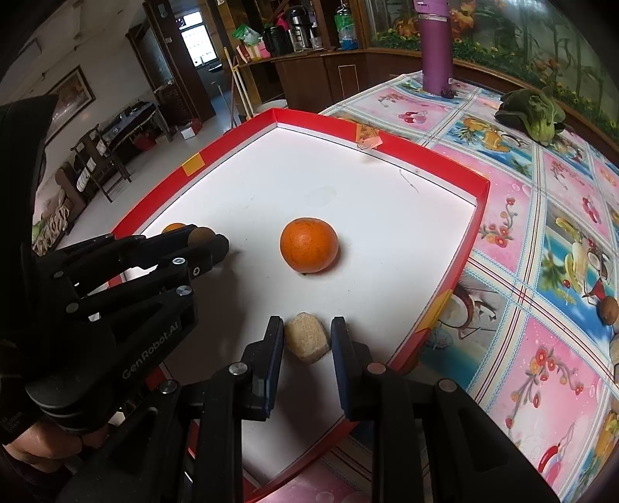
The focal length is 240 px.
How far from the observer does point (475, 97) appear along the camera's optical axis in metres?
0.290

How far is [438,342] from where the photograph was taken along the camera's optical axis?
0.112 m

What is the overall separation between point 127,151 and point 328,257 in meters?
4.068

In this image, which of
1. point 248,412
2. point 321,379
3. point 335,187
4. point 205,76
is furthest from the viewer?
point 205,76

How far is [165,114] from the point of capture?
2.854 meters

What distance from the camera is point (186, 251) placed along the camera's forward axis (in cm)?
11.8

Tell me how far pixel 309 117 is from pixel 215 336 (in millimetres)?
228

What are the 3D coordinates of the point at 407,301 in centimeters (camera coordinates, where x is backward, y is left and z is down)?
(-12.7, -5.8, 2.3)

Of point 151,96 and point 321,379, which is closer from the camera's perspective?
point 321,379

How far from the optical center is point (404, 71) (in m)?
0.842

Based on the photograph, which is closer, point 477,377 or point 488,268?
point 477,377

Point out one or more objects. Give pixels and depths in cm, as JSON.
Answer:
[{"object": "beige chunk", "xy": [306, 343], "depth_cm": 11.1}, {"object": "tray", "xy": [478, 217], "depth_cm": 12.4}]

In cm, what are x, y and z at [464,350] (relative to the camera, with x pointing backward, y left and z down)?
(-10.5, -8.8, 5.0)

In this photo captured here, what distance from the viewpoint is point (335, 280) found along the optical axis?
141 mm

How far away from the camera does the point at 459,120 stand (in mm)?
240

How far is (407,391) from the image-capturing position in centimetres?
6.2

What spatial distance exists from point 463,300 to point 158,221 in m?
0.270

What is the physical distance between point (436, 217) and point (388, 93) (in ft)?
0.950
